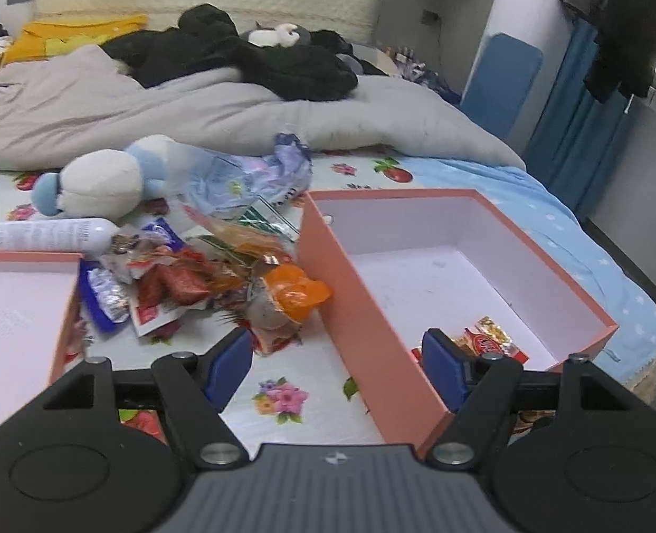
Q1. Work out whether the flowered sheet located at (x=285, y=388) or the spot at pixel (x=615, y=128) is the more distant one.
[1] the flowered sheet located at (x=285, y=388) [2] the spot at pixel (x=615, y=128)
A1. [2] the spot at pixel (x=615, y=128)

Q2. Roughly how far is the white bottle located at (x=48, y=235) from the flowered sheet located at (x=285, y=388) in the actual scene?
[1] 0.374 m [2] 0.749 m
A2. [1] 0.374 m

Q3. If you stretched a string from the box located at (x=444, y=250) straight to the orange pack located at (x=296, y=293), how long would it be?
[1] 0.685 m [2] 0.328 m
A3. [2] 0.328 m

